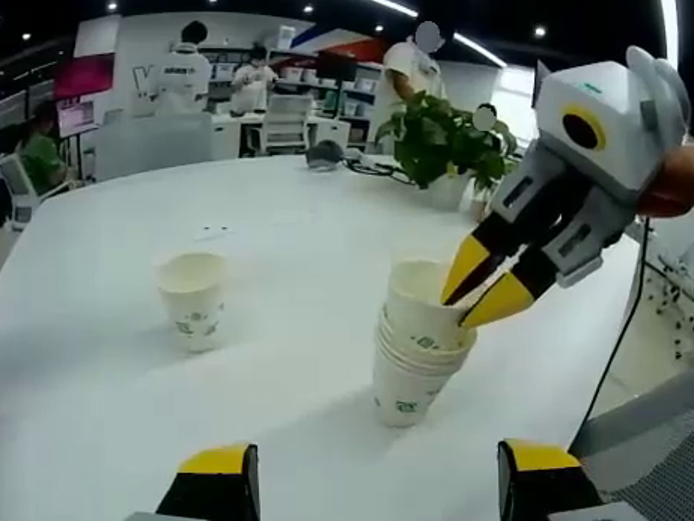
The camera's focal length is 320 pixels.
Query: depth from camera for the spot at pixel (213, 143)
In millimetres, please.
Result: 1037 mm.
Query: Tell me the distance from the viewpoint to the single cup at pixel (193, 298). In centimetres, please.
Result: 25.9 cm.
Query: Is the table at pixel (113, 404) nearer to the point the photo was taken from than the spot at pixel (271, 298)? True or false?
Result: True.
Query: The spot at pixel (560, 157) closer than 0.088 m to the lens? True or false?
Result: False.
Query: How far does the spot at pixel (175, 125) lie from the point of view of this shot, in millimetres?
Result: 921 mm.
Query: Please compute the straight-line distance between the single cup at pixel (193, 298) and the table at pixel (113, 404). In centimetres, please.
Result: 13.8 cm.
